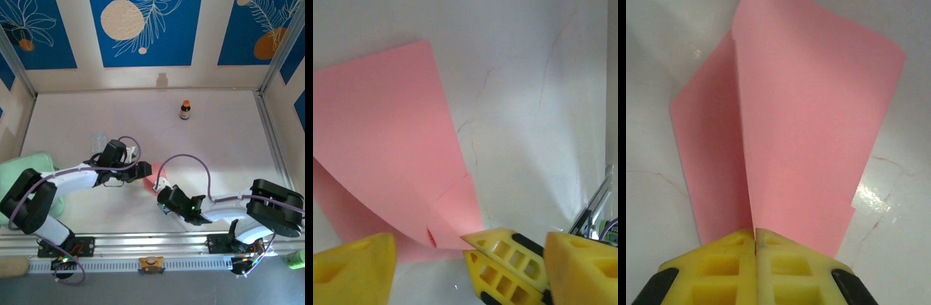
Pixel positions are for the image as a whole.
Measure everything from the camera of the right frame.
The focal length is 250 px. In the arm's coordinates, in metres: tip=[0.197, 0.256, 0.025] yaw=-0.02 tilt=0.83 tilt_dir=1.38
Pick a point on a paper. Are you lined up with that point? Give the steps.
Paper: pixel (804, 127)
Spot straight below the gripper: (749, 242)
Offset right in the picture ~ 0.026 m
Offset up in the picture ~ 0.054 m
Picture right, in the arm's axes = (cos(yaw), sin(yaw)) = (cos(-0.02), sin(-0.02)) = (1.000, -0.020)
Picture up, in the arm's axes = (-sin(yaw), cos(yaw)) = (0.020, 1.000)
Move = offset right * picture right + offset up * picture up = 0.026 * (1.000, -0.020) + 0.054 * (0.020, 1.000) = (0.027, 0.053) m
Target = tip + move = (0.197, 0.256) + (0.027, 0.053) = (0.224, 0.309) m
Length of the move = sqrt(0.027**2 + 0.053**2) = 0.059 m
Lined up (within 0.02 m)? 0.059 >= 0.02, so no
